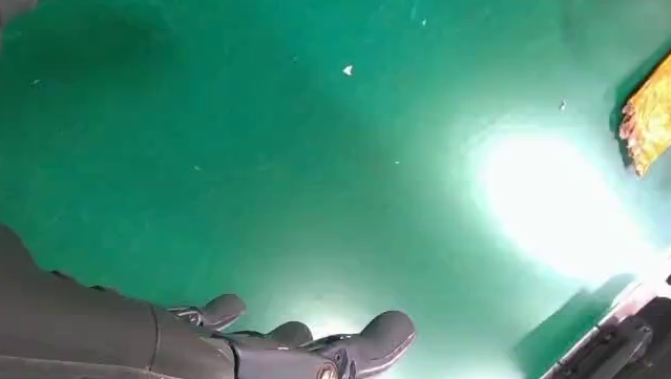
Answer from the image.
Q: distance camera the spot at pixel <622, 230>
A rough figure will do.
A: 0.54 meters.
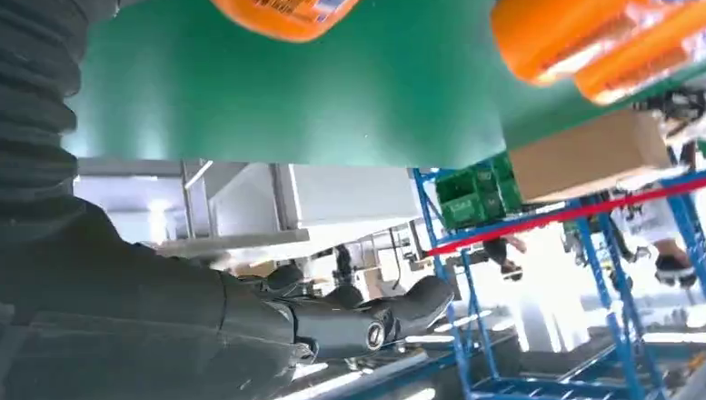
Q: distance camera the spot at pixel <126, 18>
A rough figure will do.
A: 0.26 meters.
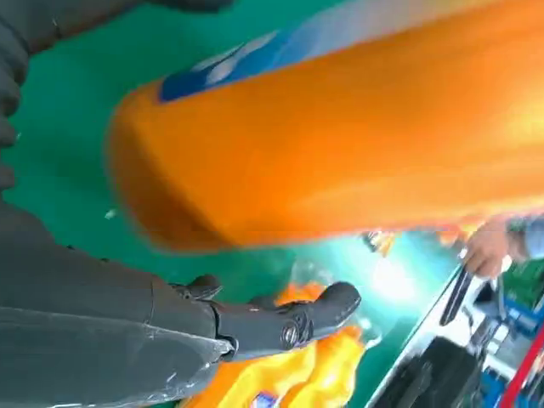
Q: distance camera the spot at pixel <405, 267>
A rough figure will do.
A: 0.56 meters.
